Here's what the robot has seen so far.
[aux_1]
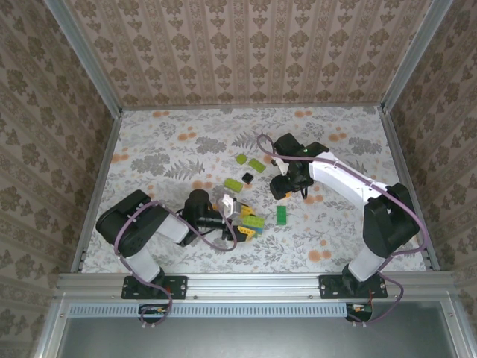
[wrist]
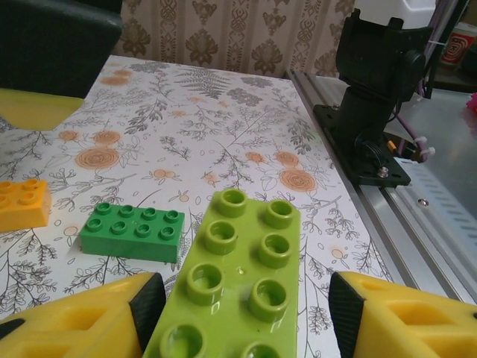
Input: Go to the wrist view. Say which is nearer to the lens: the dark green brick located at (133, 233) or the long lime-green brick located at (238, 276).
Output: long lime-green brick
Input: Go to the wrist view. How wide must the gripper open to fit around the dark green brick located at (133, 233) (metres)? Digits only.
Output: 0.04
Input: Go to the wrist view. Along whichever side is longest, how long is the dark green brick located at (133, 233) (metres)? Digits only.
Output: 0.06
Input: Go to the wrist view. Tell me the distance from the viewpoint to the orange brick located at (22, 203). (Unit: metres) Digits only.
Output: 0.20
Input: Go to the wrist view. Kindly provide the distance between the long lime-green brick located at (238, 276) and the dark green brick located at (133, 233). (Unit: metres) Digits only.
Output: 0.14
